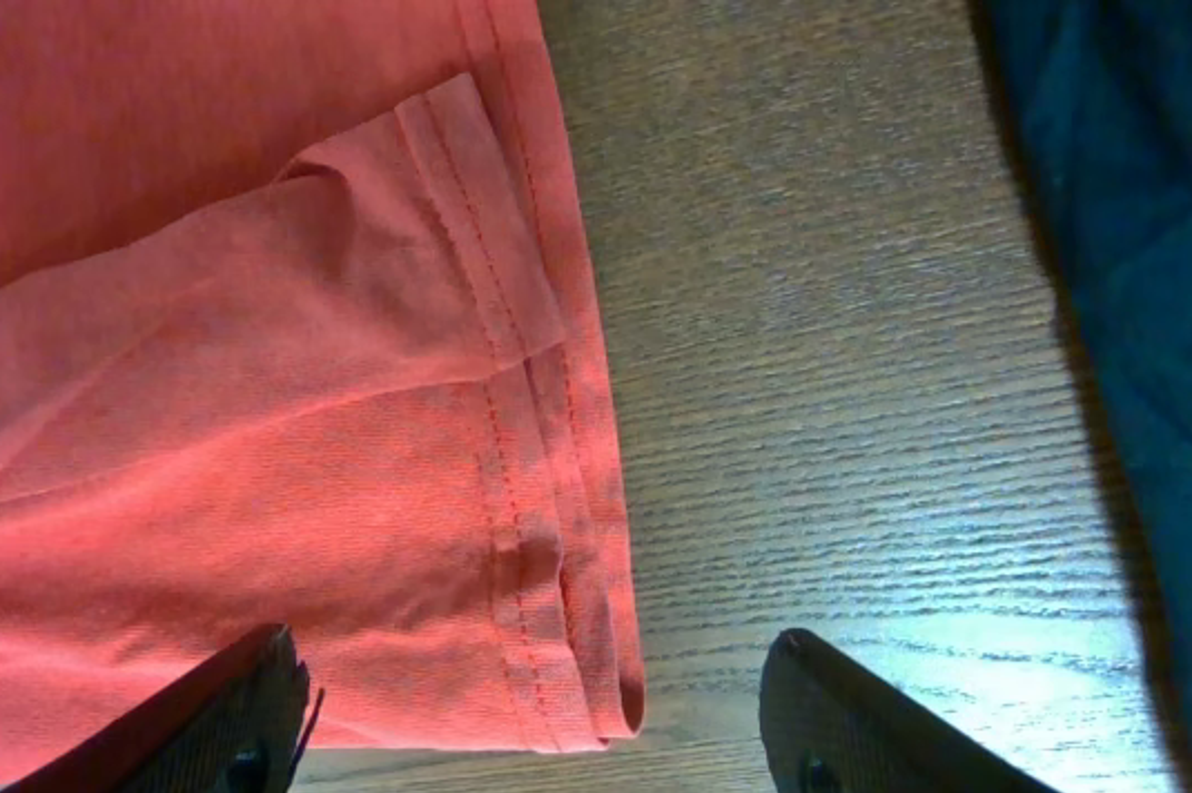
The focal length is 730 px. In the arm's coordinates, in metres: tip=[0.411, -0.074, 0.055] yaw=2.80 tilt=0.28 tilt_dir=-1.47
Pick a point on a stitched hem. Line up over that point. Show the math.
Stitched hem: at (529, 442)
Going straight down, the gripper lands at: (564, 521)
Gap right in the image ≈ -0.008 m
Gap up in the image ≈ 0.016 m
Image right, in the arm's axes = (cos(yaw), sin(yaw)) = (cos(2.80), sin(2.80)) = (-0.942, 0.335)
Image up, in the arm's axes = (-sin(yaw), cos(yaw)) = (-0.335, -0.942)
Move = gap right · image right + gap up · image up = -0.008 · (-0.942, 0.335) + 0.016 · (-0.335, -0.942) = (0.002, -0.018) m
Goal = tip + move = (0.411, -0.074) + (0.002, -0.018) = (0.413, -0.092) m
Length of the move = √(0.002² + (-0.018)²) = 0.018 m
Lined up before the move (within 0.02 m)? 0.018 < 0.02, so yes
